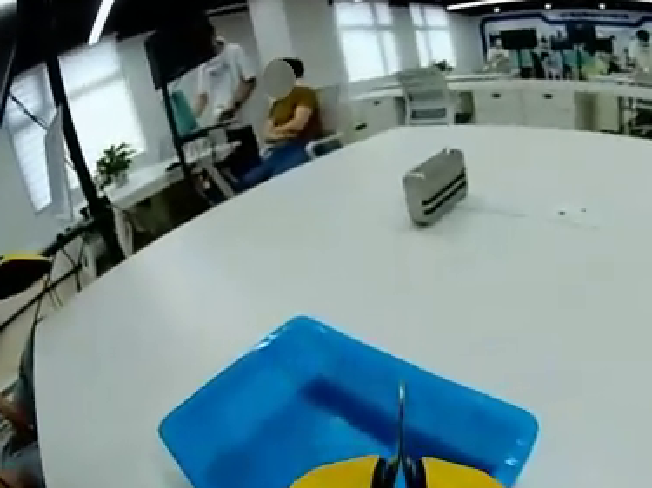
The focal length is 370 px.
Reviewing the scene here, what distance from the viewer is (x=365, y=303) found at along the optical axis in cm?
32.6

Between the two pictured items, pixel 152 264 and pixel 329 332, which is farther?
pixel 152 264

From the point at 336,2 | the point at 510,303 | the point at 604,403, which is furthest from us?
the point at 336,2

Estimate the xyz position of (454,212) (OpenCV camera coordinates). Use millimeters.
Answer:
(164, -42, 453)

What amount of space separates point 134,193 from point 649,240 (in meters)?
2.175

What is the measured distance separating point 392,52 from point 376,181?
5413 mm

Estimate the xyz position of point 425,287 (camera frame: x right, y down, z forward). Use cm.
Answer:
(9.0, 3.9, 32.3)

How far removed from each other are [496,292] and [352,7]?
5588mm

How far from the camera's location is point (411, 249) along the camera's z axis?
39.5 cm

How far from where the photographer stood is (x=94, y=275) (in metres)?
1.890

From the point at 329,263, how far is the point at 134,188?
1.988 meters

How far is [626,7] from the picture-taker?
3494 mm

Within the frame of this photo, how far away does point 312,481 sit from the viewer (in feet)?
0.260

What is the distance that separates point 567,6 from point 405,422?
7.054 meters

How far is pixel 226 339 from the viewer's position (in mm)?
333

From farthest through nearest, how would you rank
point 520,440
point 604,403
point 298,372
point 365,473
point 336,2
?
point 336,2
point 298,372
point 604,403
point 520,440
point 365,473

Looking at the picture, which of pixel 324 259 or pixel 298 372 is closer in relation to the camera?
pixel 298 372

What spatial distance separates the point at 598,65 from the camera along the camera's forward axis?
347.8cm

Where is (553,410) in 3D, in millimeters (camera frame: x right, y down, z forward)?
(132, 98, 169)

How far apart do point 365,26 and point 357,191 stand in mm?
5263

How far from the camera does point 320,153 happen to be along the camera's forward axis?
2.047 meters

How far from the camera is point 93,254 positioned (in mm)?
1894

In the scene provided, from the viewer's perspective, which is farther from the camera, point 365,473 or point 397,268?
point 397,268
